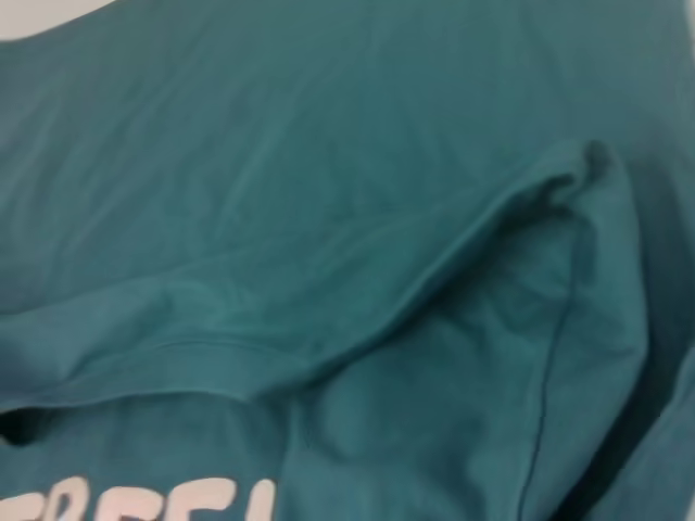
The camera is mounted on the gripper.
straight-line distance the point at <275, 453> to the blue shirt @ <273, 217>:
12.4 centimetres
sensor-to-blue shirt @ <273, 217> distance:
34.1 centimetres
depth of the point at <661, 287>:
23.6 centimetres
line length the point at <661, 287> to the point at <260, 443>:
16.8 centimetres
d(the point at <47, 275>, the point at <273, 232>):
16.4 centimetres
